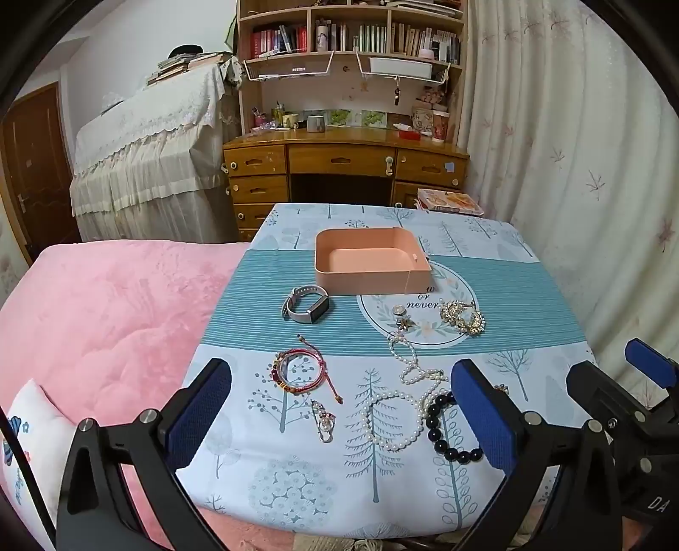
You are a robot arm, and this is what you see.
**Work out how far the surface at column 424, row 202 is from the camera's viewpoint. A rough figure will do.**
37 in

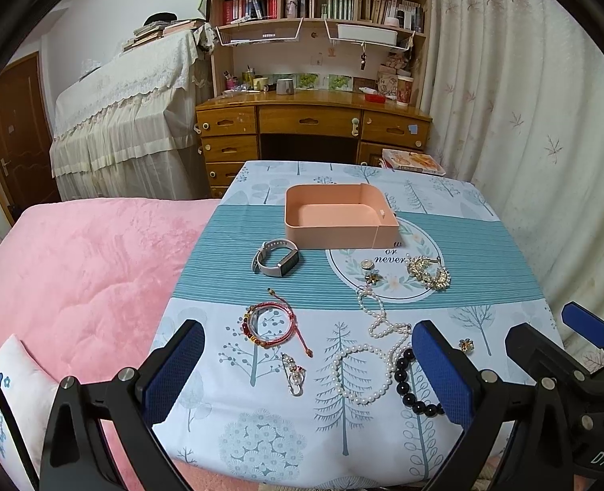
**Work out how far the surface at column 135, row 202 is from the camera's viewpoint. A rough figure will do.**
29 in

